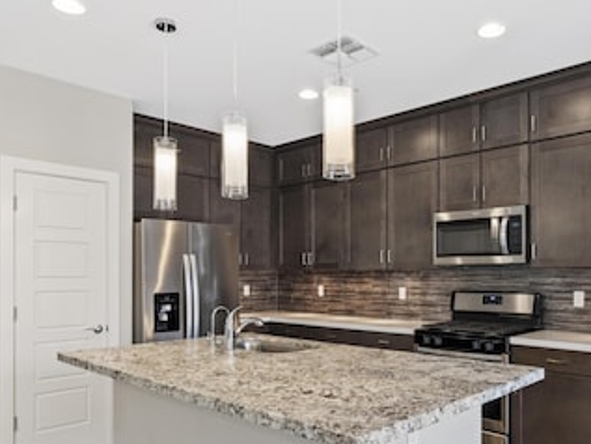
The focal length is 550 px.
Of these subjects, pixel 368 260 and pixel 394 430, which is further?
pixel 368 260

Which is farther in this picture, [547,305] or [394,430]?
[547,305]

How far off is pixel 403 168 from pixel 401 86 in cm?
78

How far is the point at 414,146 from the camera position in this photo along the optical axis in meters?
4.37

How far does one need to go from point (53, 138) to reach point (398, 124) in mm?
2535

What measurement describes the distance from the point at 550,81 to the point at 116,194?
3.13 meters

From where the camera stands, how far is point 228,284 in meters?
4.69

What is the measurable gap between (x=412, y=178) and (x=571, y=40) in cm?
162

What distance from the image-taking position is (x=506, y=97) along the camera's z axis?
12.4 ft

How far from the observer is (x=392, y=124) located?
4.55 metres

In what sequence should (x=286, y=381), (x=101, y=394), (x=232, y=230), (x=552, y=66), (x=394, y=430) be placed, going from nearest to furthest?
(x=394, y=430) < (x=286, y=381) < (x=552, y=66) < (x=101, y=394) < (x=232, y=230)

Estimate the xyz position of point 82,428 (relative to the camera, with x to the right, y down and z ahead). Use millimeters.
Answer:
(-1490, 1473, 3928)

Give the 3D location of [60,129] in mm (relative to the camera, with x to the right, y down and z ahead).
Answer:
(-1566, -603, 3974)

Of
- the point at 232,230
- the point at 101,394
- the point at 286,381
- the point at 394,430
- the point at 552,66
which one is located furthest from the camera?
the point at 232,230

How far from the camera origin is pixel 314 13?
9.35 ft

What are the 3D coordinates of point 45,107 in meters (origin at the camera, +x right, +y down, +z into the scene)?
(-1.63, -0.74, 3.91)

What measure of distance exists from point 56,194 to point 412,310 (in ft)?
9.45

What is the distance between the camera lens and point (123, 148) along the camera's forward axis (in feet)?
14.1

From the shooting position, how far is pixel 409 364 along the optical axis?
227 centimetres

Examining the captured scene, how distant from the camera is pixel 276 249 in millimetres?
5577

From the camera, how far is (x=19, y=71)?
3.81 metres

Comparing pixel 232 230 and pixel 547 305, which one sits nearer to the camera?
pixel 547 305

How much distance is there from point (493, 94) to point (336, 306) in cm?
248
